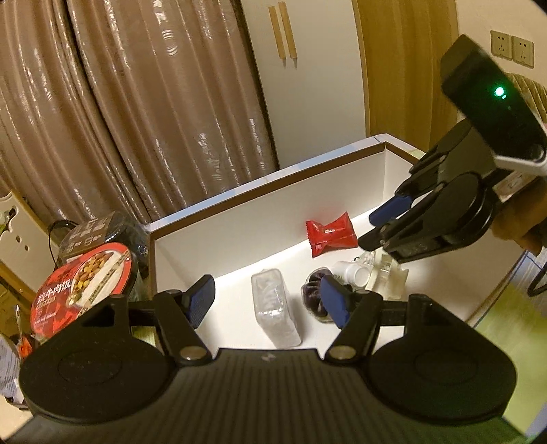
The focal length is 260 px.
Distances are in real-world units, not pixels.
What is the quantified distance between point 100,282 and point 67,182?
1191mm

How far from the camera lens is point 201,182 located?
143.9 cm

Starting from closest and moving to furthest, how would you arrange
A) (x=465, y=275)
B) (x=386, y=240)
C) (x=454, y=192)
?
(x=454, y=192) → (x=386, y=240) → (x=465, y=275)

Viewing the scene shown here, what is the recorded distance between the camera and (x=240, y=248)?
333 mm

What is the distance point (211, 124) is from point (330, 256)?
3.672 ft

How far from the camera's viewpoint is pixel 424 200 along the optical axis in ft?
0.495

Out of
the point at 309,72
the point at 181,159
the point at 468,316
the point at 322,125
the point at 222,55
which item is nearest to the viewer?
the point at 468,316

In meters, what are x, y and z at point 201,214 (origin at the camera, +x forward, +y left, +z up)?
(0.287, 0.077, 0.004)

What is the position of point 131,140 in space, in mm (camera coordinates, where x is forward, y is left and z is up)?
(1129, 700, 400)

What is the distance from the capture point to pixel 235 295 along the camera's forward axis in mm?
325

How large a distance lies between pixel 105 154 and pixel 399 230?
132.5 cm

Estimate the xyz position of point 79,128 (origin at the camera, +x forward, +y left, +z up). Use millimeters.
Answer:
(965, 951, 452)

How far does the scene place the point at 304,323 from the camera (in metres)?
0.276

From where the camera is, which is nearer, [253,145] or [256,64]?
[256,64]

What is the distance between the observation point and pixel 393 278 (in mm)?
258

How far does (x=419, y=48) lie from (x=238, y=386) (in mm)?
820

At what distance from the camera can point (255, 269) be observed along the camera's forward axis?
350 mm

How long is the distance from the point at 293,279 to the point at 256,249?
0.065 metres

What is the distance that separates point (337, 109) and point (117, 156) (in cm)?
106.8

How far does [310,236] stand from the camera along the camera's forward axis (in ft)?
1.125

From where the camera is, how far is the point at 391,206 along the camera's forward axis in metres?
0.212

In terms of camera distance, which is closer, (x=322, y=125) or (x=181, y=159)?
(x=322, y=125)
